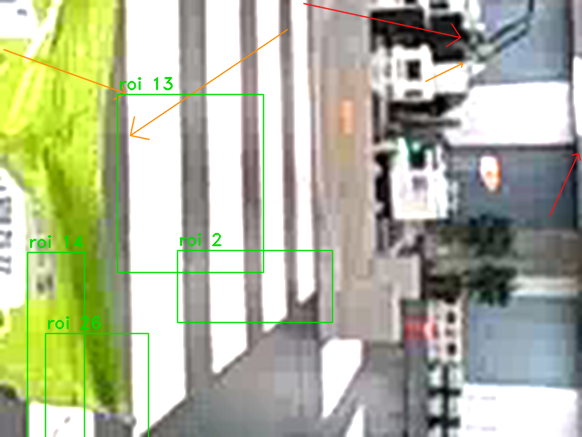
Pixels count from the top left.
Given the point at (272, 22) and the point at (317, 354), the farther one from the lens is the point at (317, 354).
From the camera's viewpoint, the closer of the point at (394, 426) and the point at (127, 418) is the point at (127, 418).
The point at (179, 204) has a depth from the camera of 3.6 m.
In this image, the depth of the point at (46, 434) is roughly 2.5 m.
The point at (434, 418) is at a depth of 14.7 m.
